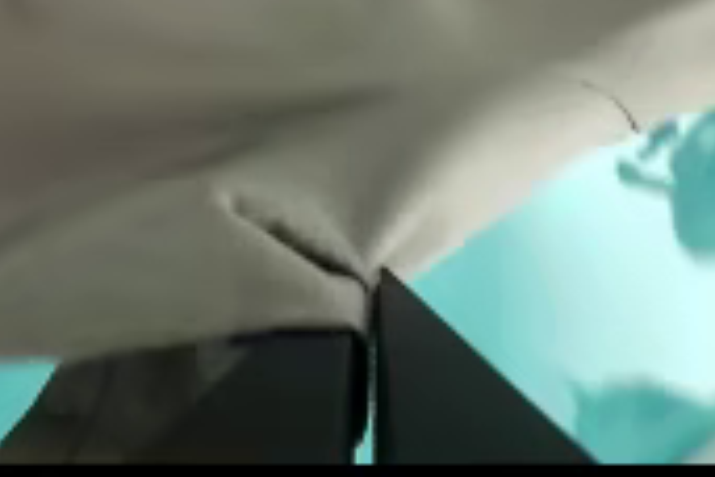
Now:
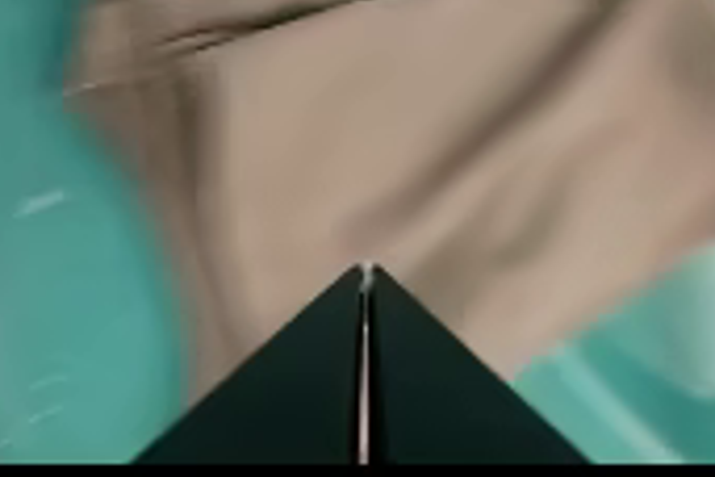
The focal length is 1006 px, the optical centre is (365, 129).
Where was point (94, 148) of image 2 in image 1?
out of view
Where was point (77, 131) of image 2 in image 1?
out of view
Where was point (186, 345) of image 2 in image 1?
out of view
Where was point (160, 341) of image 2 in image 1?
out of view
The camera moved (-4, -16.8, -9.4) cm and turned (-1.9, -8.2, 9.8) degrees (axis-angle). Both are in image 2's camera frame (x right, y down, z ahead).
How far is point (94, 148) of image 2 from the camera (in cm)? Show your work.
Match in image 1: out of view, so can't triangulate
Depth by eye ≈ 34.5 cm
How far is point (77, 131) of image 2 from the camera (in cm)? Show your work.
Match in image 1: out of view, so can't triangulate
Depth by eye ≈ 34.2 cm
